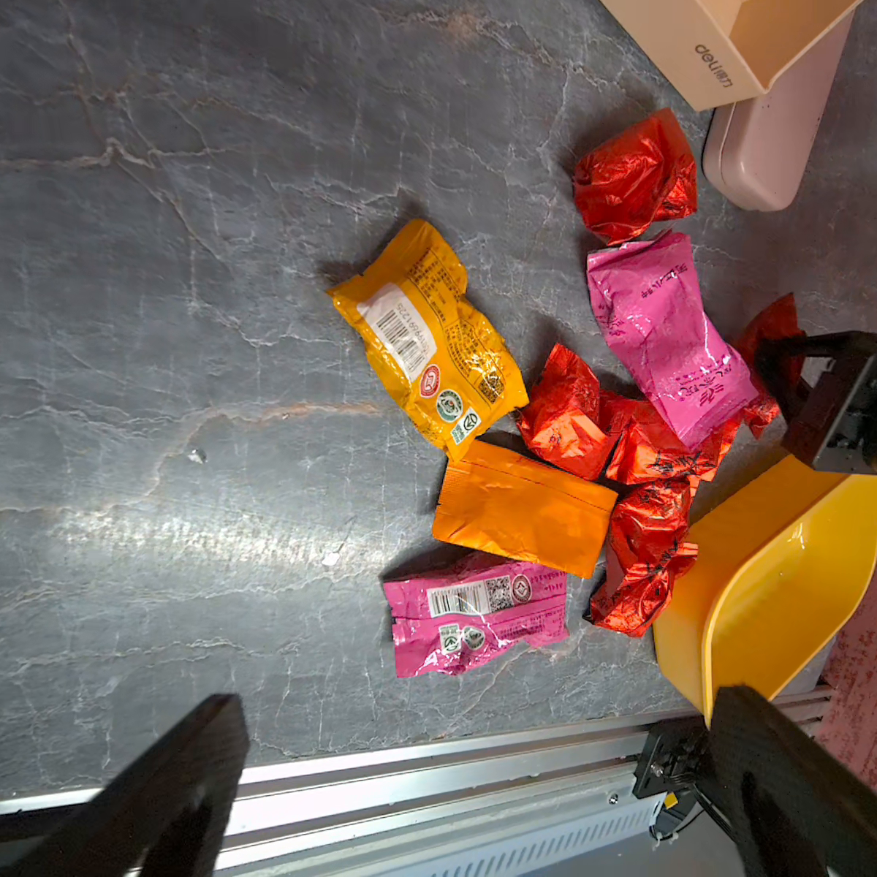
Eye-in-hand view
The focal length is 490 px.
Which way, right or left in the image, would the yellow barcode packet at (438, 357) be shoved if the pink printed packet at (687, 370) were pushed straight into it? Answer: left
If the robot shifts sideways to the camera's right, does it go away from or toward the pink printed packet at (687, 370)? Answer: toward
